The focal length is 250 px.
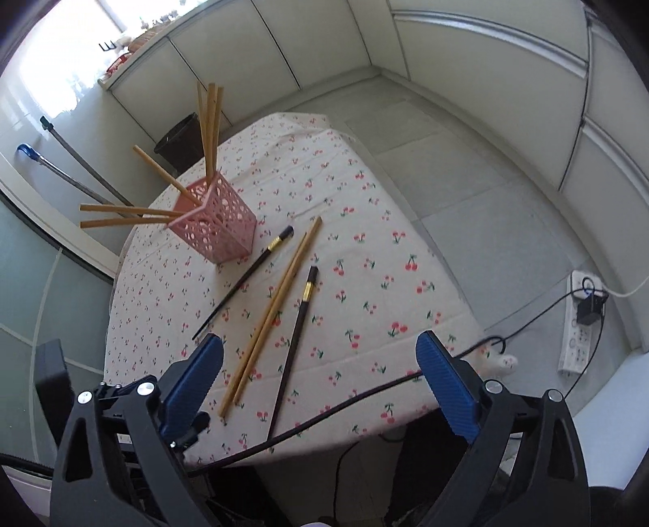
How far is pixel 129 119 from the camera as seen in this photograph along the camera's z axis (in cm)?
81.7

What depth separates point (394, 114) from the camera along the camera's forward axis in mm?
808

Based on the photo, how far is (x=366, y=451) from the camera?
368mm

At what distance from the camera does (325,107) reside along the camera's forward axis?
3.335ft

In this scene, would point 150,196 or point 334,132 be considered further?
point 150,196

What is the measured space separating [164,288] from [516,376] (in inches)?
26.09

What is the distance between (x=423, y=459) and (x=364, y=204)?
0.37 m

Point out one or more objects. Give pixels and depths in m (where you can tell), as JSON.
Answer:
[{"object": "pink perforated holder", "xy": [215, 227], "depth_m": 0.274}, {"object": "cherry-print table", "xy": [385, 284], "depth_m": 0.238}, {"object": "dark bin", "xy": [178, 138], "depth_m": 0.819}, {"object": "black cable", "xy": [344, 405]}, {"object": "black chopstick", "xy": [254, 266], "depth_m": 0.309}, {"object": "white power strip", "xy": [575, 348]}]

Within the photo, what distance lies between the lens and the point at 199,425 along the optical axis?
0.17m

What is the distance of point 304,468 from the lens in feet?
1.27

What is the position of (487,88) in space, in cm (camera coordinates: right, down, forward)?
(42.9, -46.0, 40.3)

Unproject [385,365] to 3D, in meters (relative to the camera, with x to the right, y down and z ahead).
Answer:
(0.057, 0.085, 0.202)

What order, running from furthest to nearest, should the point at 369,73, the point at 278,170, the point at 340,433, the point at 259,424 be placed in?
the point at 369,73 > the point at 278,170 > the point at 259,424 > the point at 340,433

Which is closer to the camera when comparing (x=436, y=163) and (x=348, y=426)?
(x=348, y=426)

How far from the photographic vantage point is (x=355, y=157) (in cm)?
35.2

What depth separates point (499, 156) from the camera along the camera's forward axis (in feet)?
1.80

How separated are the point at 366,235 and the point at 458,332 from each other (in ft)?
0.47

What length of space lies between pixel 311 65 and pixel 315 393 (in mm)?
1334
